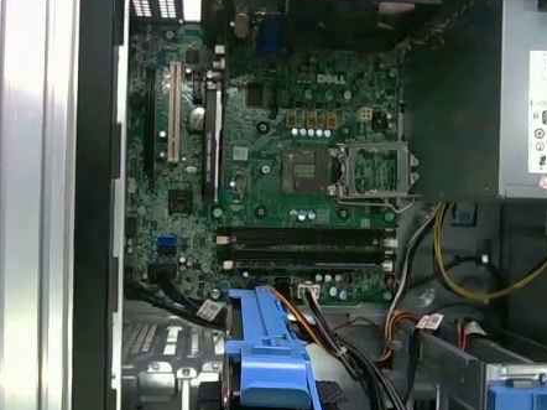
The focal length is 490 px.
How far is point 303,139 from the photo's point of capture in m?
0.446

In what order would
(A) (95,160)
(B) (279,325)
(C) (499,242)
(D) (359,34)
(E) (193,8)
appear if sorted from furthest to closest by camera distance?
(C) (499,242), (E) (193,8), (D) (359,34), (A) (95,160), (B) (279,325)

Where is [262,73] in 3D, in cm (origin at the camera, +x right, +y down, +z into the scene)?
(-1.0, -11.7, 44.3)

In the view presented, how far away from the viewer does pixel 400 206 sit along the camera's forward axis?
466 millimetres

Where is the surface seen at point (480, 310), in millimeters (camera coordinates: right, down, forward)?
(189, 97, 463)

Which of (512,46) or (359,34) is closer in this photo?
(512,46)

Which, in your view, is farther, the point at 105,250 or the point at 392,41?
the point at 392,41

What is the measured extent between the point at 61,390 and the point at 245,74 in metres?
0.330

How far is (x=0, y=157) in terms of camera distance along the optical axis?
0.424 m

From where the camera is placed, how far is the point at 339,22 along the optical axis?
1.149 ft

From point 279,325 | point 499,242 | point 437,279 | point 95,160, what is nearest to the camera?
point 279,325

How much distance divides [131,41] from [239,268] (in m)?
0.219

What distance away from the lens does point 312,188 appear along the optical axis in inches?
17.50

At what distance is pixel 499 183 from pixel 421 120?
12.5 cm

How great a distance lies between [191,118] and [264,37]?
0.305 feet

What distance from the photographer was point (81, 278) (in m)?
0.265

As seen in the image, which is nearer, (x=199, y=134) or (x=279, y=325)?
(x=279, y=325)

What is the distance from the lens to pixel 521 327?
0.437 m

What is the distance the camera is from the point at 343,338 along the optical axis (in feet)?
1.325

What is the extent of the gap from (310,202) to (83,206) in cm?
22.7

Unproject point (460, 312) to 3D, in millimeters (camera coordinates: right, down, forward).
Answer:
(172, 99, 464)

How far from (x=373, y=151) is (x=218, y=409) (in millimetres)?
354

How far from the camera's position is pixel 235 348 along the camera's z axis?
15.4cm
